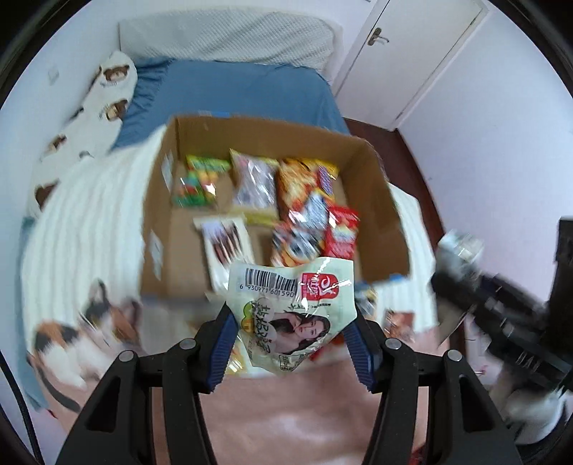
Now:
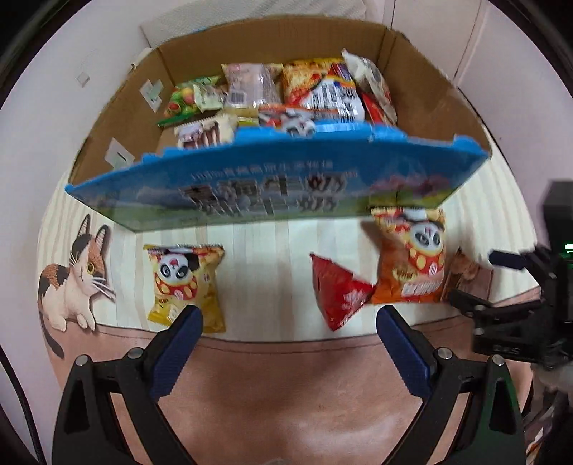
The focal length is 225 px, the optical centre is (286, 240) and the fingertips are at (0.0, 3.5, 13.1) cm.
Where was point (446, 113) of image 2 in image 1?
[391, 241]
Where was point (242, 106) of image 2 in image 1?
[250, 207]
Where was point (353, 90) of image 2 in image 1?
[332, 207]
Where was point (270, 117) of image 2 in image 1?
[281, 235]
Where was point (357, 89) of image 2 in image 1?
[336, 208]
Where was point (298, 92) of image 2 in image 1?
[295, 204]
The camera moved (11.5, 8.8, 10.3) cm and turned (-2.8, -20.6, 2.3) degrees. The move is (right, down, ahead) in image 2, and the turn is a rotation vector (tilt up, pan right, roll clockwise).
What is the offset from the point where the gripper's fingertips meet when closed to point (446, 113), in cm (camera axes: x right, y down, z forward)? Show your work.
Match in image 1: (391, 241)
Lens distortion: too large to triangulate
Estimated depth: about 14.6 cm
Right of the camera: about 15.1 cm
Down from the camera: about -12.1 cm
From the fingertips = (right, down, depth) - fingertips = (15.1, -12.1, 14.6) - (0.0, 3.5, 13.1) = (15.1, -15.6, 1.5) cm
Between the fingers? no
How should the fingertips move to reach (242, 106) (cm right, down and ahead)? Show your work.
Match in image 1: (250, 207)
Lens distortion: too large to triangulate
Estimated depth: about 21.4 cm
Right of the camera: about -4.9 cm
Down from the camera: about -14.9 cm
From the fingertips = (right, down, depth) - fingertips = (-4.9, -14.9, 21.4) - (0.0, 3.5, 13.1) = (-4.9, -18.4, 8.3) cm
Between the fingers? no
